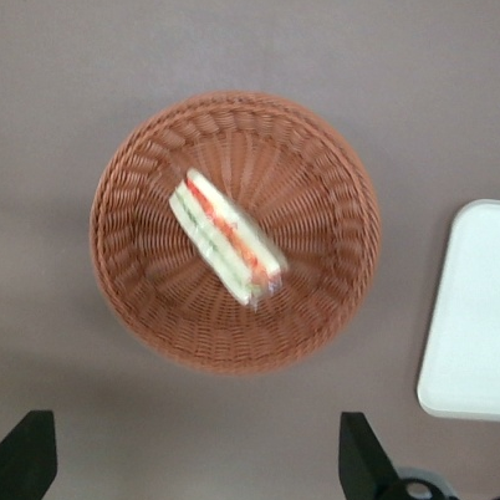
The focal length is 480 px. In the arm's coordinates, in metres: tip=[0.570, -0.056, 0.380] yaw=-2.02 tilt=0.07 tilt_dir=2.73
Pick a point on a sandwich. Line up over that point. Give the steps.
Sandwich: at (228, 236)
Where the gripper would land: (221, 245)
Error right in the picture ≈ 0.007 m
Error up in the picture ≈ 0.008 m
Picture right, in the arm's axes = (cos(yaw), sin(yaw)) = (cos(-2.02), sin(-2.02)) = (-0.434, -0.901)
Picture up, in the arm's axes = (-sin(yaw), cos(yaw)) = (0.901, -0.434)
Move = error right * picture right + error up * picture up = 0.007 * (-0.434, -0.901) + 0.008 * (0.901, -0.434) = (0.004, -0.010) m
New position = tip + move = (0.570, -0.056) + (0.004, -0.010) = (0.574, -0.066) m
Length of the move = sqrt(0.004^2 + (-0.010)^2) = 0.011 m
Already lined up (within 0.02 m)? 0.011 < 0.02, so yes
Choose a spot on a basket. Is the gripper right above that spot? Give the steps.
Basket: at (136, 296)
Where the gripper would land: (221, 245)
Error right in the picture ≈ -0.096 m
Error up in the picture ≈ -0.068 m
Picture right, in the arm's axes = (cos(yaw), sin(yaw)) = (cos(-2.02), sin(-2.02)) = (-0.434, -0.901)
Picture up, in the arm's axes = (-sin(yaw), cos(yaw)) = (0.901, -0.434)
Move = error right * picture right + error up * picture up = -0.096 * (-0.434, -0.901) + (-0.068) * (0.901, -0.434) = (-0.020, 0.116) m
New position = tip + move = (0.570, -0.056) + (-0.020, 0.116) = (0.550, 0.060) m
Length of the move = sqrt((-0.020)^2 + 0.116^2) = 0.118 m
Lined up (within 0.02 m)? 0.118 >= 0.02, so no
